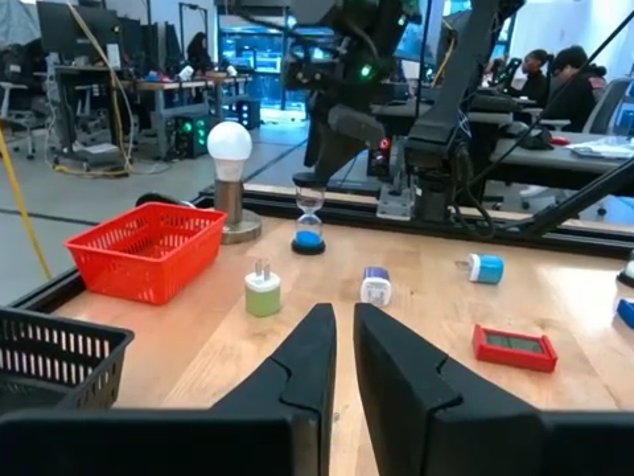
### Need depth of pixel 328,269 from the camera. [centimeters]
51.8 centimeters

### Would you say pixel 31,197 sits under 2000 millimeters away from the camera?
no

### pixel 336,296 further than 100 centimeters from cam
no

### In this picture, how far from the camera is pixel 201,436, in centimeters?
3.5 centimeters

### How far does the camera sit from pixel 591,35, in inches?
143.9 inches

